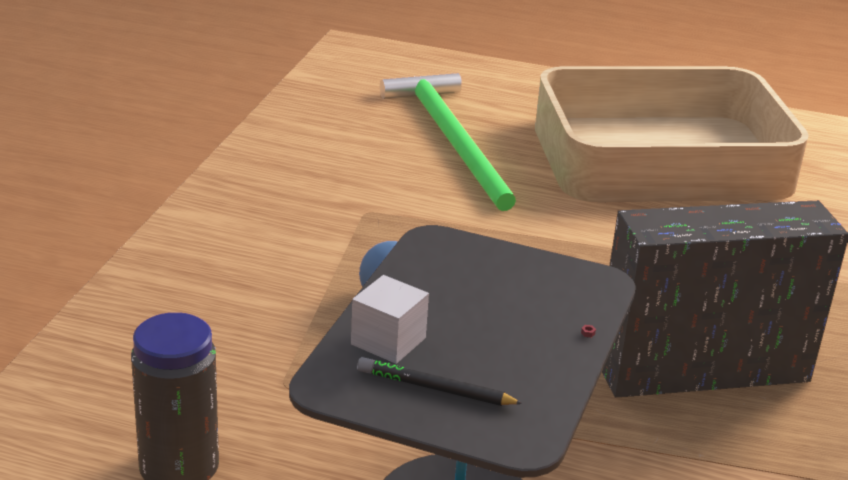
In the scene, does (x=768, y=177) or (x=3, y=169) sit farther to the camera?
(x=3, y=169)

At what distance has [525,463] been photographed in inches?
34.97

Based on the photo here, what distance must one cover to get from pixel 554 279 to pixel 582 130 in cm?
69.3

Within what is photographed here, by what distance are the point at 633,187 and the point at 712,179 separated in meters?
0.098

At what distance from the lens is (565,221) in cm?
154.7

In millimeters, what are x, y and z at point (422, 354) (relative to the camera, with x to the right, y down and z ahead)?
(-1, 86, 987)

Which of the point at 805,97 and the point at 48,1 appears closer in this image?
the point at 805,97

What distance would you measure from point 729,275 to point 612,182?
38.5 cm

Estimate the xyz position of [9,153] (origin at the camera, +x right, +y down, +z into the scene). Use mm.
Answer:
(-964, -201, 3070)

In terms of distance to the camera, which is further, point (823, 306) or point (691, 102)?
point (691, 102)

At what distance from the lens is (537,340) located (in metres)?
1.011

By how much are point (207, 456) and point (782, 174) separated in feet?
2.731

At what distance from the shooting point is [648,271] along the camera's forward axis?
119.0 centimetres

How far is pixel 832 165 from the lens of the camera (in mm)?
1710

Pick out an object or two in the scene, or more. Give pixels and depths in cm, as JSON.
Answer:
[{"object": "box", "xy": [723, 295], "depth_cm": 122.2}, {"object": "block", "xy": [389, 318], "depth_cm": 95.9}]

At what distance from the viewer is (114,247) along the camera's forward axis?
275.0 centimetres

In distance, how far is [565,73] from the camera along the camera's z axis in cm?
174.3

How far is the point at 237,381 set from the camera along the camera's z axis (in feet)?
4.110
